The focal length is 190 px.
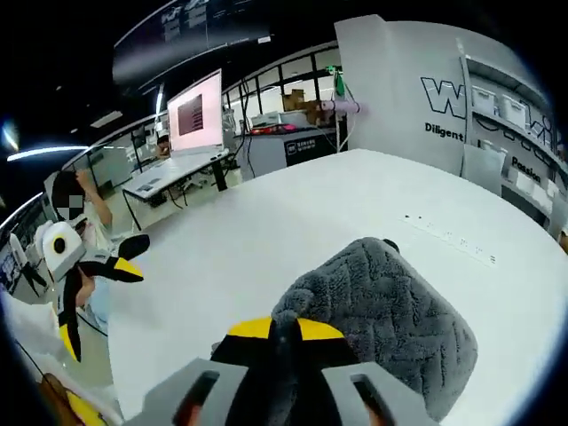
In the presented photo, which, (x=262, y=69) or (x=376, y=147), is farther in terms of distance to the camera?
(x=262, y=69)

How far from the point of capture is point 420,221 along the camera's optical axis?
31.5 cm

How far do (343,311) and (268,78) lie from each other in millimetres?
5057

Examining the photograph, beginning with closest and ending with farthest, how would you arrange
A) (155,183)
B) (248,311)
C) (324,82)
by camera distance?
(248,311), (155,183), (324,82)

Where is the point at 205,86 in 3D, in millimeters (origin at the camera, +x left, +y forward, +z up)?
(219, 370, 389)

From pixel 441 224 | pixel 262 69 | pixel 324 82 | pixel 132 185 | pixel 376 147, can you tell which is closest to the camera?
pixel 441 224

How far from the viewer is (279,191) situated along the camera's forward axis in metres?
0.50

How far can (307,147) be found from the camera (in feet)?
6.88

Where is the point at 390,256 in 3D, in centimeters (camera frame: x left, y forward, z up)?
(-7.2, 11.4, -1.9)

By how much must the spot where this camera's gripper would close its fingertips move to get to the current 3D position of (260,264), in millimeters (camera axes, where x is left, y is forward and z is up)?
(49, 150, 1)

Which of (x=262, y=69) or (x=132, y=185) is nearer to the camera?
(x=132, y=185)

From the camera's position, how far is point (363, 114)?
6.493ft

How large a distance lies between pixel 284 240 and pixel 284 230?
3.3 cm

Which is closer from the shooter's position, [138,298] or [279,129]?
[138,298]

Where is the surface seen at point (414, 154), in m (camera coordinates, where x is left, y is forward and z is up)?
(-1.573, 1.765, 0.895)

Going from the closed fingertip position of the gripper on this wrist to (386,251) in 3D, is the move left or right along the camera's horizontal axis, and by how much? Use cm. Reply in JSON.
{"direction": "right", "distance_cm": 5.9}

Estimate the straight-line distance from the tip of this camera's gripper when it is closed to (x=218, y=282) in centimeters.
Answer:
16.7

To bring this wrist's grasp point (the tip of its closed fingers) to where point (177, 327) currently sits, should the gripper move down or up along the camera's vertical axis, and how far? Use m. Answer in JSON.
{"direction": "down", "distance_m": 0.075}

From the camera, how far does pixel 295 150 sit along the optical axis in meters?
2.02

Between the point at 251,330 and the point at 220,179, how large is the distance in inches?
24.68

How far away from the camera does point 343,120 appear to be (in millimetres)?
2113

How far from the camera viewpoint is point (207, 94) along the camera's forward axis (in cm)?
37.9

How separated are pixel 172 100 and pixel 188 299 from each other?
0.66 metres

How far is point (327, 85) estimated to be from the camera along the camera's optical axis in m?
2.57

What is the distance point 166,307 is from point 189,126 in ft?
1.68

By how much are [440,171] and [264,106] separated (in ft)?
15.38

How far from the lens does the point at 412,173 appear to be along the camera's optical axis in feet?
1.82
